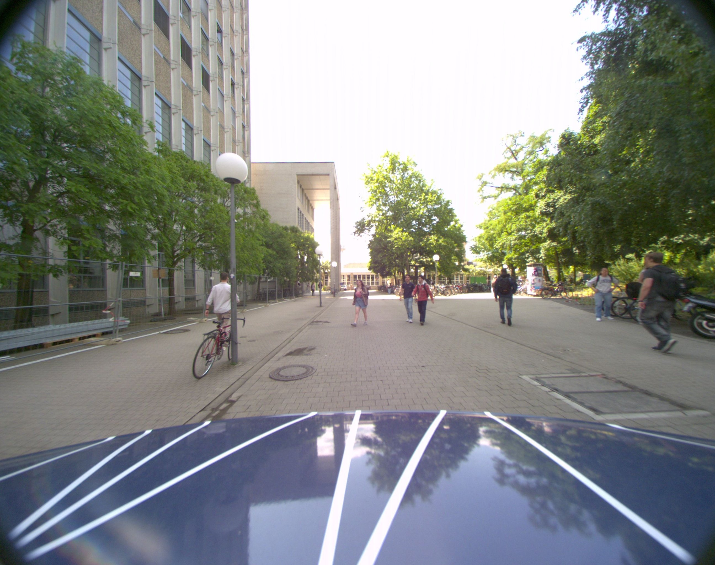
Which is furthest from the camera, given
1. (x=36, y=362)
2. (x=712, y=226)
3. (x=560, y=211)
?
(x=560, y=211)

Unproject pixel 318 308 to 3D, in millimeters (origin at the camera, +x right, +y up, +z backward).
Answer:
(-2671, -1504, -16476)

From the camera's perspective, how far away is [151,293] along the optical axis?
1731 centimetres

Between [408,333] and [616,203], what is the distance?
697 centimetres

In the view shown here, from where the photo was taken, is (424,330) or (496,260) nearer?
(424,330)

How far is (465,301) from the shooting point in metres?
16.9

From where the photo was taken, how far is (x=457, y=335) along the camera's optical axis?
7.19m

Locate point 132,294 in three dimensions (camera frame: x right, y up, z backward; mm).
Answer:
(-14591, -608, -16157)

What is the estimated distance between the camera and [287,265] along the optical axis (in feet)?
71.7

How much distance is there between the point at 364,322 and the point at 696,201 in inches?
343

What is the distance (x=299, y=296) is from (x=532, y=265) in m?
23.6

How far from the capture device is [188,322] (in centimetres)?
949

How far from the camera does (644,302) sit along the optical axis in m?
4.61

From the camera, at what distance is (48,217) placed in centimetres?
547

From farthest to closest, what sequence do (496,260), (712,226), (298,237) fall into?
1. (496,260)
2. (298,237)
3. (712,226)

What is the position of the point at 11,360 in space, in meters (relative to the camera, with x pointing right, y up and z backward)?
(-7.34, -1.59, -5.30)

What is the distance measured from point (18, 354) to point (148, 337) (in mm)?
2428

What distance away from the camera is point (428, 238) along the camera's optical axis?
98.9 feet

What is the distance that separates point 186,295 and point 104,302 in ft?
22.8

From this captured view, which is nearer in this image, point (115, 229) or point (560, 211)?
point (115, 229)

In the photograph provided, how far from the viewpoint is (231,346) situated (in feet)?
15.3

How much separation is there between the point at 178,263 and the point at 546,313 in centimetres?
1530

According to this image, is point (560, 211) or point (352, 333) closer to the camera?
point (352, 333)
